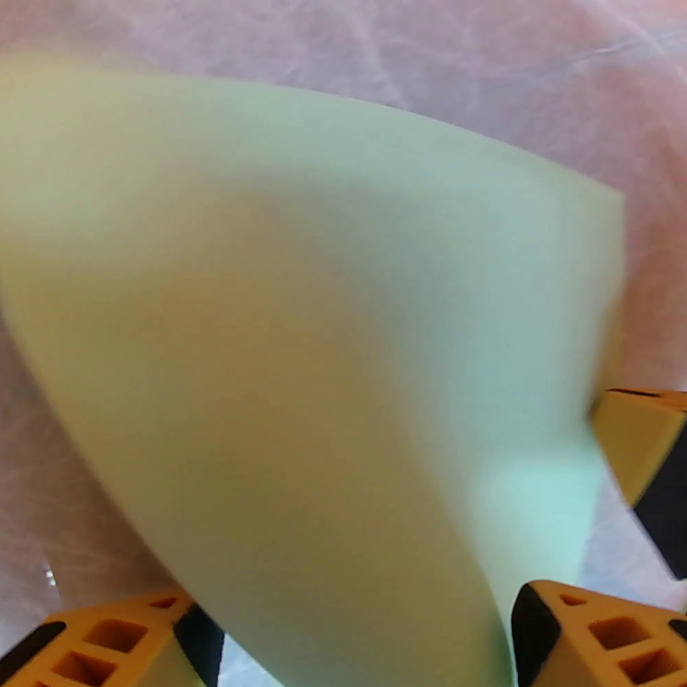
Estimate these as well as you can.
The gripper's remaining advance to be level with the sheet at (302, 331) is 3 cm.
